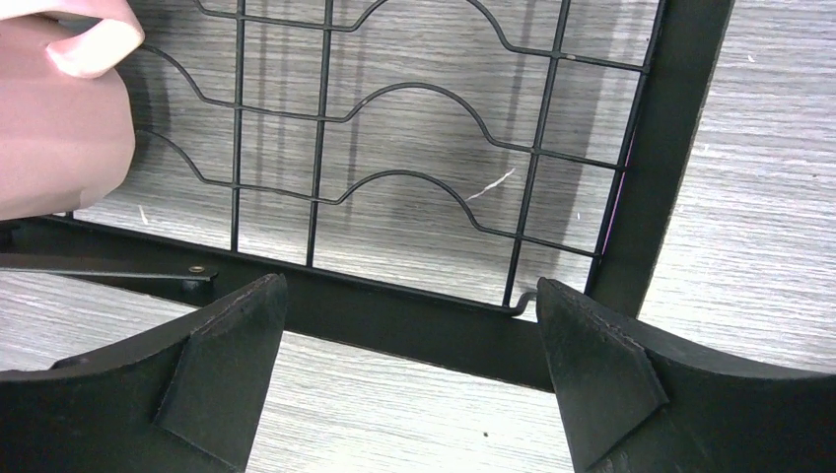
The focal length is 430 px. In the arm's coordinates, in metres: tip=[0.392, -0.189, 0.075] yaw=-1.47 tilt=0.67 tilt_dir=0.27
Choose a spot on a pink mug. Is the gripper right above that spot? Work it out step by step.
Pink mug: at (68, 142)
Spot straight below the gripper: (429, 249)
Error right in the picture: about -0.133 m
Error up in the picture: about 0.052 m
Picture right, in the arm's axes = (cos(yaw), sin(yaw)) = (cos(-1.47), sin(-1.47)) = (0.101, -0.995)
Picture up, in the arm's axes = (-sin(yaw), cos(yaw)) = (0.995, 0.101)
Move = error right * picture right + error up * picture up = -0.133 * (0.101, -0.995) + 0.052 * (0.995, 0.101) = (0.038, 0.138) m
Goal = tip + move = (0.392, -0.189) + (0.038, 0.138) = (0.430, -0.051) m
Length of the move = sqrt(0.038^2 + 0.138^2) = 0.143 m
Lined up (within 0.02 m)? 0.143 >= 0.02, so no
